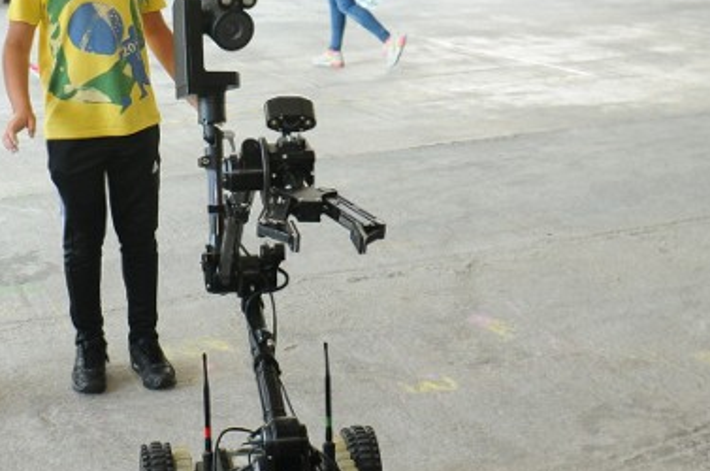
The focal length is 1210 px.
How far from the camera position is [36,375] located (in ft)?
14.7

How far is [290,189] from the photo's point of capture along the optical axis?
2.62m

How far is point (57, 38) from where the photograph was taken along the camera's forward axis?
3918 mm

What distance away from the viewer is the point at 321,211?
8.47 ft

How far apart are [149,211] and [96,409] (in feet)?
2.37

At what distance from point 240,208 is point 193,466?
0.94 metres

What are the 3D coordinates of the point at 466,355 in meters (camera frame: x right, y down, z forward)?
(0.42, 0.46, 4.65)

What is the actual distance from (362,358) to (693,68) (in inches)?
272

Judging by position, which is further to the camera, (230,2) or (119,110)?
(119,110)

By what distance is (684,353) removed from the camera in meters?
4.69

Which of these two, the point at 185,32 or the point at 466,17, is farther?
the point at 466,17

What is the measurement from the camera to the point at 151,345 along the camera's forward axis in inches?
172

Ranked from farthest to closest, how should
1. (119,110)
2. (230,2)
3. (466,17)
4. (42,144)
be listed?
(466,17) > (42,144) > (119,110) > (230,2)

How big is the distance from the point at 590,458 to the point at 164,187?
12.9ft

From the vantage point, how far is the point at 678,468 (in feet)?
12.4

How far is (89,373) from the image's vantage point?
429 cm

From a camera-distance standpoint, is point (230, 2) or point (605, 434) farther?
point (605, 434)

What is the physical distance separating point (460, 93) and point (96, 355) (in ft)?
19.6

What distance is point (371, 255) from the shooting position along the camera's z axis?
5869 mm

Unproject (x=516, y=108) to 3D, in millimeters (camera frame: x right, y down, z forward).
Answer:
(1193, -941, 9183)

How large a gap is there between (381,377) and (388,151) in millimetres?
3581

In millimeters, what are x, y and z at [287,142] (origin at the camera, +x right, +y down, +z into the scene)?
(-148, -201, 2617)

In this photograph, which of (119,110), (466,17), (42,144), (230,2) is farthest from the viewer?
(466,17)
